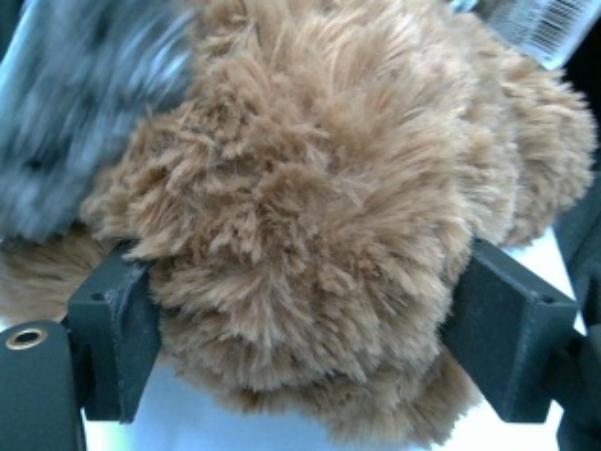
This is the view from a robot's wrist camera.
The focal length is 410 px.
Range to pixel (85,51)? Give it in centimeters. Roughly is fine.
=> ~7 cm
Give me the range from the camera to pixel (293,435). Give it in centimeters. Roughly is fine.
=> ~15 cm
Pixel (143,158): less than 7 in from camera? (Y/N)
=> Y
